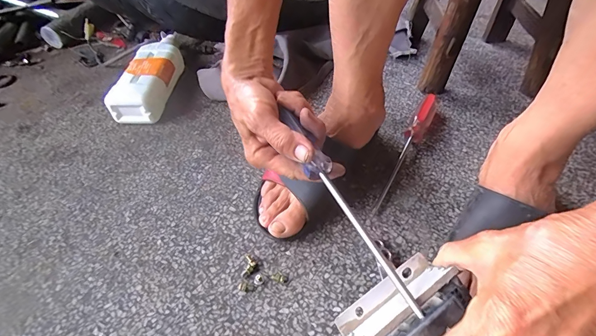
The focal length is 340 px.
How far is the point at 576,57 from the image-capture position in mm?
255

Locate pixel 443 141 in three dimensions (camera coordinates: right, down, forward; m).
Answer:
(0.210, -0.039, 0.490)

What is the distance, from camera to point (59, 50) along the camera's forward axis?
2.266 feet

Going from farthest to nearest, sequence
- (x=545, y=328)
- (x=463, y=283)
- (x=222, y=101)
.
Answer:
(x=222, y=101) → (x=463, y=283) → (x=545, y=328)

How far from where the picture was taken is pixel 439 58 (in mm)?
524

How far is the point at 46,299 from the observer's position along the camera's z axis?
0.355 meters

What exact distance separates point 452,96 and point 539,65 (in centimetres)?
12.9

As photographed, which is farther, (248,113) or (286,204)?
(286,204)

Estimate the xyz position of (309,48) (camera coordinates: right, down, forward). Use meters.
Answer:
(0.021, -0.228, 0.640)

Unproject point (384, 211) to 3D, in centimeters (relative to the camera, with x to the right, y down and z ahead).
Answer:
(10.4, 5.2, 40.9)

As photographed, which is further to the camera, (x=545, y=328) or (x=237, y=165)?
(x=237, y=165)

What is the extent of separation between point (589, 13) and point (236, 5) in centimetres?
29.2

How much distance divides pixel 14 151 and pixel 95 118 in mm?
118

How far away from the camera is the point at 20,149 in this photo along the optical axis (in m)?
0.504

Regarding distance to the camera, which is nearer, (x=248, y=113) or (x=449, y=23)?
(x=248, y=113)

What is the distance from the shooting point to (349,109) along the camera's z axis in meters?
0.367

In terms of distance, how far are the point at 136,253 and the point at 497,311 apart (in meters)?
0.354

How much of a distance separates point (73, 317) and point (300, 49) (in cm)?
52.6

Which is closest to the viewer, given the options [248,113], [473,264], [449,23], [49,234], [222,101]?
[473,264]

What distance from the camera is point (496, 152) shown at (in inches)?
13.20

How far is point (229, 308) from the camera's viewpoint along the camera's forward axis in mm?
340

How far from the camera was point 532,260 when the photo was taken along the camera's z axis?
190mm

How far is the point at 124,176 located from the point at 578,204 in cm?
58.5
